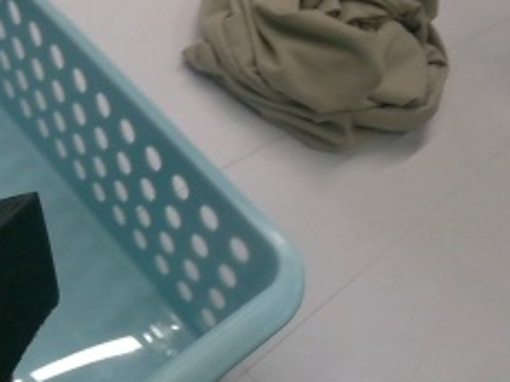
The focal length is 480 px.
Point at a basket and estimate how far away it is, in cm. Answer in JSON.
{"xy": [237, 248], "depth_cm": 15.2}
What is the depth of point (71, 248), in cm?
21.3
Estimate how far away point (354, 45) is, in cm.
24.9
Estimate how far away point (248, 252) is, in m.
0.149
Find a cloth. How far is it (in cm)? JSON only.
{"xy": [325, 56], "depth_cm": 25.7}
